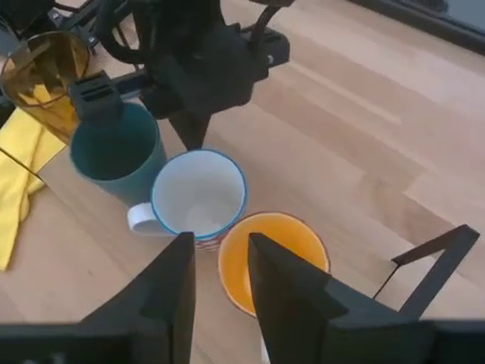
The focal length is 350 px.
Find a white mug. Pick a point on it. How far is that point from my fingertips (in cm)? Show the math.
Where the fingertips would meet: at (229, 252), depth: about 10.9 cm
White mug: at (199, 195), depth: about 31.3 cm
Forward = object depth - fingertip depth = 31.3 - 10.9 = 20.4 cm
Right of the fingertips: about -0.8 cm
Down from the fingertips: about -1.6 cm
Distance = sqrt(forward^2 + right^2 + down^2) = sqrt(20.4^2 + (-0.8)^2 + (-1.6)^2) = 20.5 cm
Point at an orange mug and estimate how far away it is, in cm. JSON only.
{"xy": [284, 228], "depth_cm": 28.7}
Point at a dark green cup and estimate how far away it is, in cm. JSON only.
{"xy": [118, 156], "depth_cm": 37.4}
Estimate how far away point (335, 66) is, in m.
0.503
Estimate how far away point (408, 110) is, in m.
0.457
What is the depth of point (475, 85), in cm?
45.3
